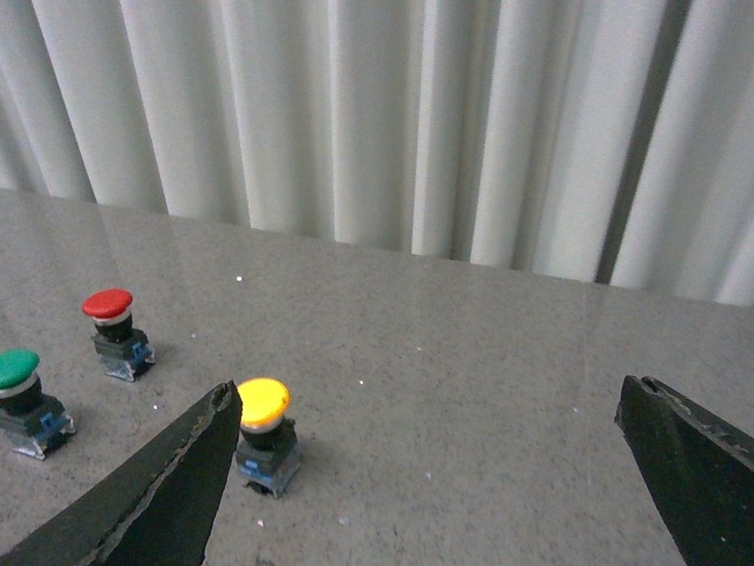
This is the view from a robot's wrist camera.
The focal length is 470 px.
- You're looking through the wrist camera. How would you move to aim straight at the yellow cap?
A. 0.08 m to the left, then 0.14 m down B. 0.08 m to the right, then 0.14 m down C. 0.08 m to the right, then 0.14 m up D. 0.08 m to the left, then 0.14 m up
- A.
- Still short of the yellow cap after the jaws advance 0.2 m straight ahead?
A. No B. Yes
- A.
